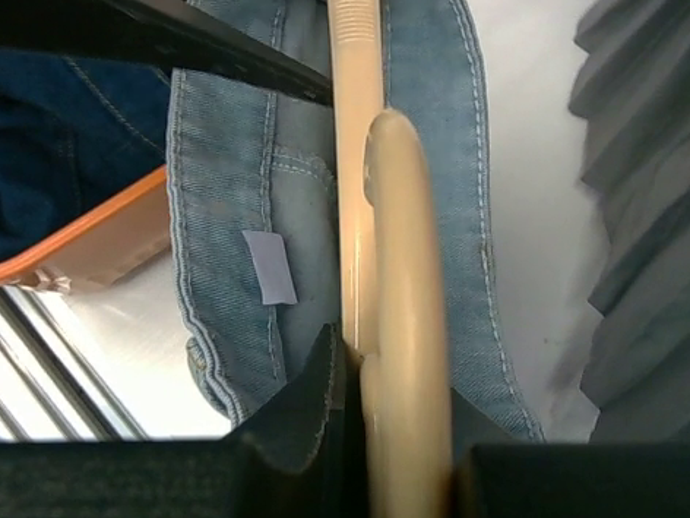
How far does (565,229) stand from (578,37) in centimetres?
19.8

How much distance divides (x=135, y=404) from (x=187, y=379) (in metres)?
0.046

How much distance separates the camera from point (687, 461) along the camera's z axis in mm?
32

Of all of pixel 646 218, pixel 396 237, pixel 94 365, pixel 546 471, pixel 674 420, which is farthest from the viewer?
pixel 94 365

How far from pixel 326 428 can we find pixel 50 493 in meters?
0.053

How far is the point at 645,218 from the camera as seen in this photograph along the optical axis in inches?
14.30

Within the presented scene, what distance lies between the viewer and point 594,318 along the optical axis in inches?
19.76

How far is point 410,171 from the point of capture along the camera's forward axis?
0.083 metres

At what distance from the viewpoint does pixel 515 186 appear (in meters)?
0.527

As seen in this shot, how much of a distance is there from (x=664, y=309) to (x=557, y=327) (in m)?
0.188

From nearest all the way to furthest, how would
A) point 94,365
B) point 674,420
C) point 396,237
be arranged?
point 396,237 → point 674,420 → point 94,365

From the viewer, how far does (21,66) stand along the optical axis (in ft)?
1.165

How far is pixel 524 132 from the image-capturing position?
53.9 centimetres

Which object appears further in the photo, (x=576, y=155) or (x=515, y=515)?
(x=576, y=155)

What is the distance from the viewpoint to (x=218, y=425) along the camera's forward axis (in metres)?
0.477

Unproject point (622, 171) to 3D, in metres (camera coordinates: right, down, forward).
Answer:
(0.228, -0.072, 0.457)

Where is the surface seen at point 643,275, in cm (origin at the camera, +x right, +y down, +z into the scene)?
(19.4, 1.1, 35.9)

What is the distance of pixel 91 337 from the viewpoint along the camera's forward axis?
491mm

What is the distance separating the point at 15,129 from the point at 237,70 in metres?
0.293

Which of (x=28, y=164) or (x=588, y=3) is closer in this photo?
(x=28, y=164)

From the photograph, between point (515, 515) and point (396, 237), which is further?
point (396, 237)

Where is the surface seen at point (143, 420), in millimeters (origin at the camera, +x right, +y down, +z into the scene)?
(-164, 132, 477)

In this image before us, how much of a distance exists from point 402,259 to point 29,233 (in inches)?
13.74
